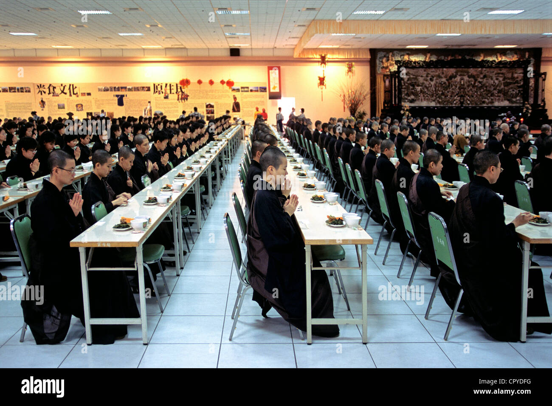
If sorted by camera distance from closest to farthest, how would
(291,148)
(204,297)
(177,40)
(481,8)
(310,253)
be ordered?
(310,253)
(204,297)
(291,148)
(481,8)
(177,40)

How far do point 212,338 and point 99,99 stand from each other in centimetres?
2060

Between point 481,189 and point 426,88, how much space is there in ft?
63.5

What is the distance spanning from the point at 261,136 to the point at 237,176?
4.91m

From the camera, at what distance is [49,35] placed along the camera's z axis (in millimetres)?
16438

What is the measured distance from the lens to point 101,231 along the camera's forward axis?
362 centimetres

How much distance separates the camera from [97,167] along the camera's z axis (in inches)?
175

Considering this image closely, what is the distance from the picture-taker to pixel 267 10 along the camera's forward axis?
12578mm

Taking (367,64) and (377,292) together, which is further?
(367,64)

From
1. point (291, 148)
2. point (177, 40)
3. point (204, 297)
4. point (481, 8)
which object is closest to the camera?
point (204, 297)

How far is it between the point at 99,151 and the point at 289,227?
2036mm

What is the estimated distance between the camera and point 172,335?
3.67 metres

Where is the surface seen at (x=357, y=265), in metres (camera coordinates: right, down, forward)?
(0.89, 0.68, 5.28)

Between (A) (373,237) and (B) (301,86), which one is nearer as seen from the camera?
(A) (373,237)

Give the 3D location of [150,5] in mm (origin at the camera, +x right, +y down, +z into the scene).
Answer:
(-3050, -4779, 11656)

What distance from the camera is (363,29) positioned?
49.1 ft

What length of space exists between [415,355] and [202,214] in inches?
202

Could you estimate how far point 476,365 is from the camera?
3156 mm

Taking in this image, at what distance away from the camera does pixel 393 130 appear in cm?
1070

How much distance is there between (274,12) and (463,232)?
35.6 feet

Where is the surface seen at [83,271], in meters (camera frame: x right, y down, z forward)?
(-1.36, 0.49, 3.41)

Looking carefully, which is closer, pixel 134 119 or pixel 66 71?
pixel 134 119
